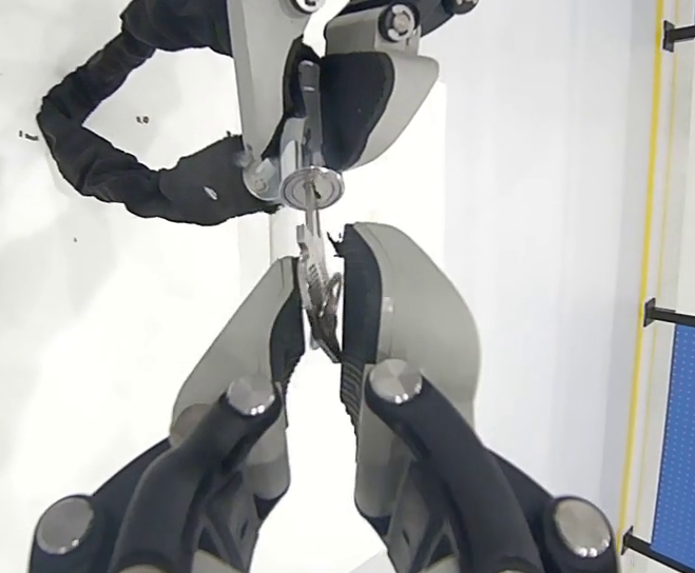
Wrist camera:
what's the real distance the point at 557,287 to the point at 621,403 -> 1.13 m
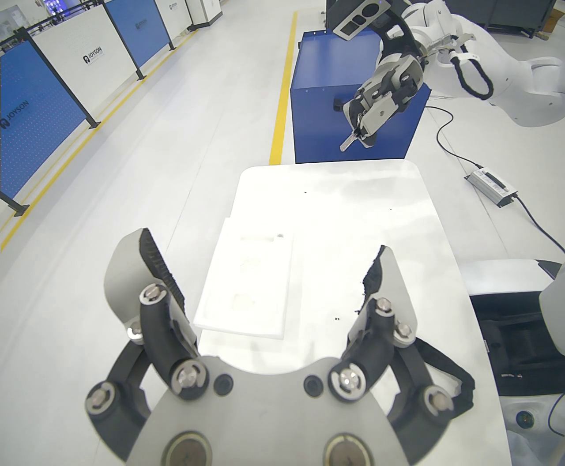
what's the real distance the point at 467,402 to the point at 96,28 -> 4.63 m
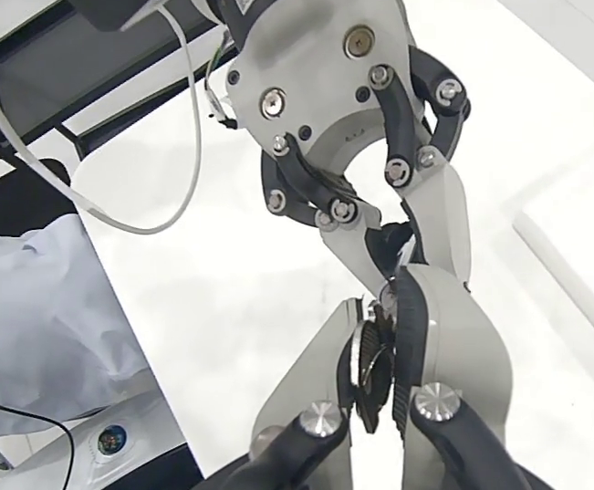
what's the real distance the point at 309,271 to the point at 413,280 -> 0.38 m
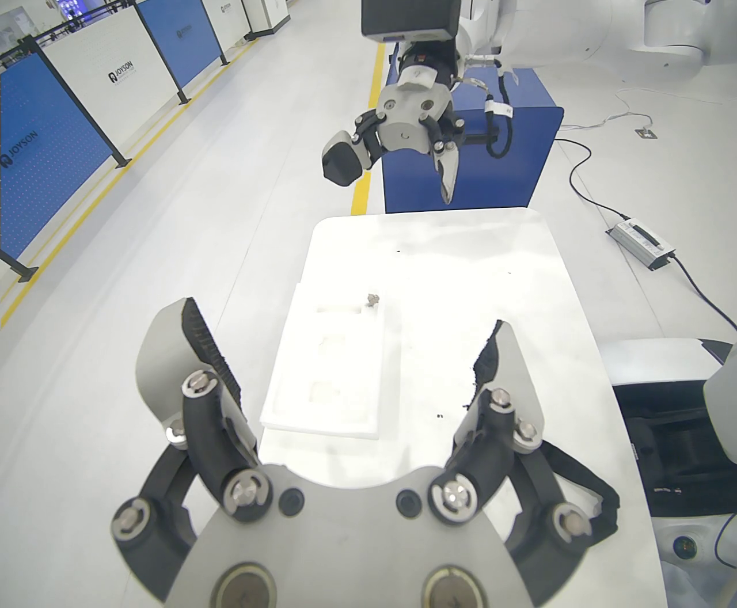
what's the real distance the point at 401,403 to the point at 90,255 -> 2.55 m
